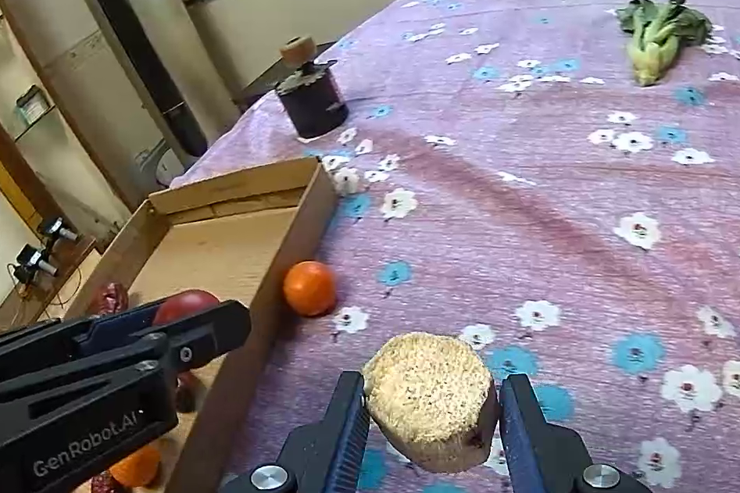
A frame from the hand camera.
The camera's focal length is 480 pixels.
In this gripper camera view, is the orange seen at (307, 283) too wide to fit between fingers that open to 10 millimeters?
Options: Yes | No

Yes

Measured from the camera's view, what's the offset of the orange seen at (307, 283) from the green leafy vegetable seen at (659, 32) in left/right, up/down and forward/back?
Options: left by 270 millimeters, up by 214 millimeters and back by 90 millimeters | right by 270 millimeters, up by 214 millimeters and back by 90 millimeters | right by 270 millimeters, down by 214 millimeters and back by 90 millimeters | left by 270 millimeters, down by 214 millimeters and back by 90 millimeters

left by 270 millimeters, down by 214 millimeters and back by 90 millimeters

